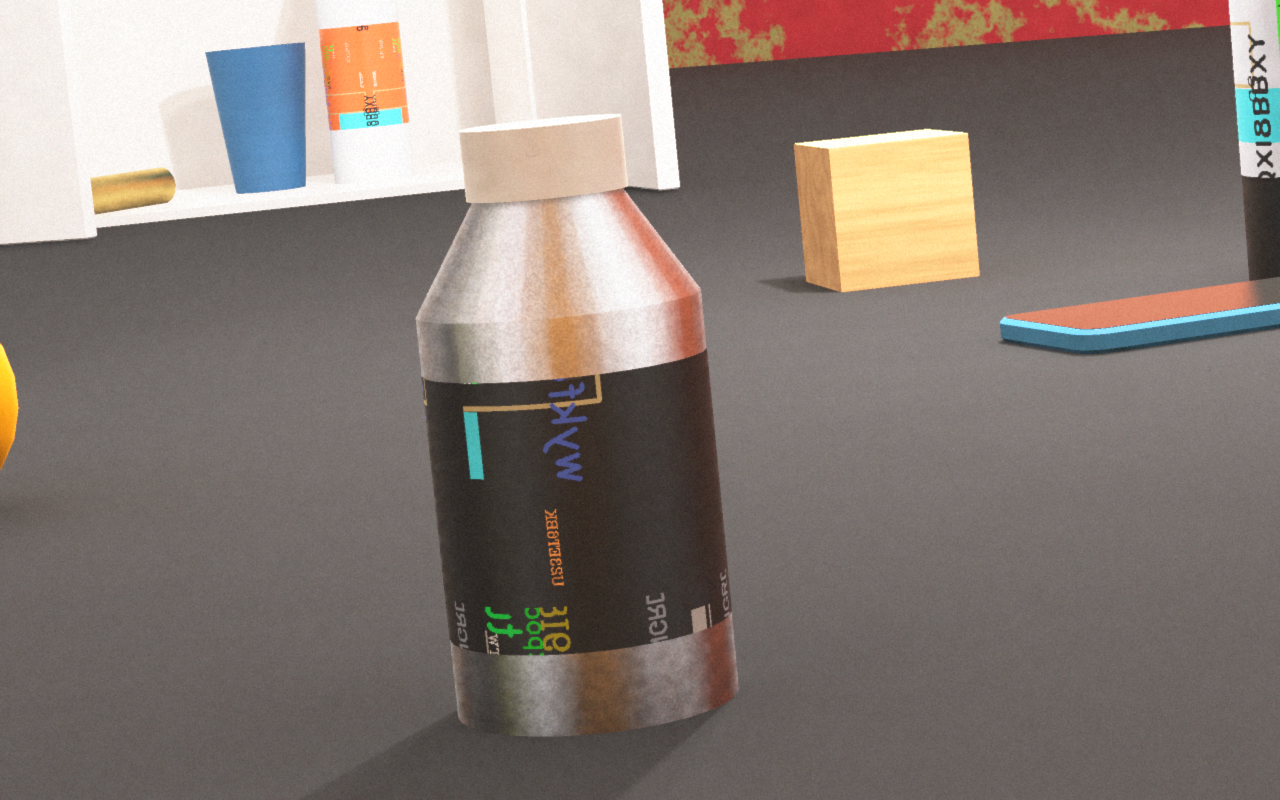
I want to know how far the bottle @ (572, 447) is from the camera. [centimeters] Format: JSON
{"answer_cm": 56.0}
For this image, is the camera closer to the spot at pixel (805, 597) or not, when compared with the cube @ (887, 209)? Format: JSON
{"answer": true}
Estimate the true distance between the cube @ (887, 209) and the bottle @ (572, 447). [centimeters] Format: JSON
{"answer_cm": 74.0}
